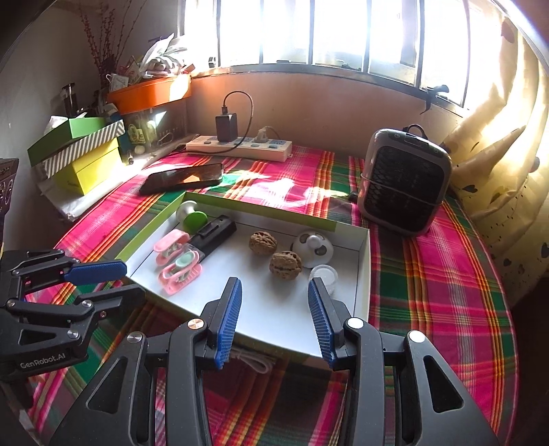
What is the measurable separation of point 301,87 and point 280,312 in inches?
20.23

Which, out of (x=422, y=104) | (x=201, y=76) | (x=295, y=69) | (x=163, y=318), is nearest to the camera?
(x=163, y=318)

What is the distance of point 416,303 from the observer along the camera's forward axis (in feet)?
0.591

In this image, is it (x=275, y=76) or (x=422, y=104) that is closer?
(x=422, y=104)

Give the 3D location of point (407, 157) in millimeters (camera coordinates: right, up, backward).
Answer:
(158, 85, -201)

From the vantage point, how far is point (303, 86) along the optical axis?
0.441m

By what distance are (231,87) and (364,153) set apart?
41.4cm

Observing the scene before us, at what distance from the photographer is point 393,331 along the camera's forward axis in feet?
0.524

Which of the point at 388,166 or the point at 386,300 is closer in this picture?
the point at 386,300

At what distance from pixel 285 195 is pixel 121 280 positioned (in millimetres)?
255

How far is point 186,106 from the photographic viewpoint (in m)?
0.575

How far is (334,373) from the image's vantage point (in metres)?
0.137

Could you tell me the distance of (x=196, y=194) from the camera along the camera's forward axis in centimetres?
26.3

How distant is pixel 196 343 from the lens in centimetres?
6.9

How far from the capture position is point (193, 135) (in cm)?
62.0

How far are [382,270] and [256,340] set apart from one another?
0.533ft

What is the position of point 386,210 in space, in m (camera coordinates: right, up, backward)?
(0.150, 0.026, -0.248)

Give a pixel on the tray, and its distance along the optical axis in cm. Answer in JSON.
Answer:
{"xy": [363, 271], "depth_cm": 19.1}
